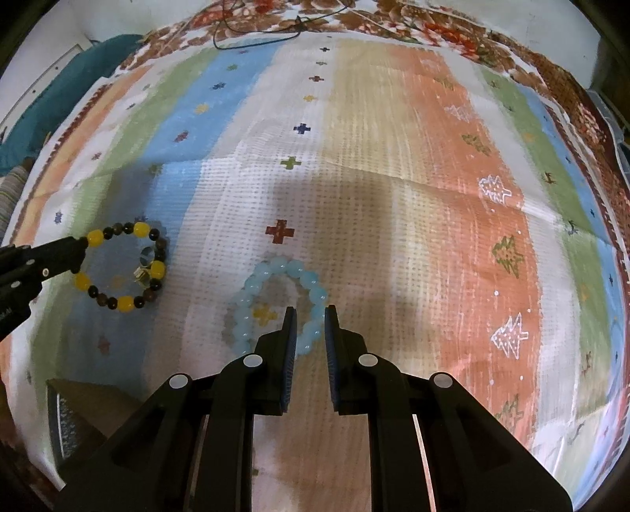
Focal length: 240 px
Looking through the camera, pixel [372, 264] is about 156 millimeters away.
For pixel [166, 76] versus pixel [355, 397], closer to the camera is pixel [355, 397].
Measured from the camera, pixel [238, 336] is 142 millimeters away.
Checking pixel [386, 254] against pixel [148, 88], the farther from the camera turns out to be pixel [148, 88].
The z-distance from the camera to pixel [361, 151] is 192 millimeters.
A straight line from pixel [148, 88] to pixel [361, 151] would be 431 millimeters long.
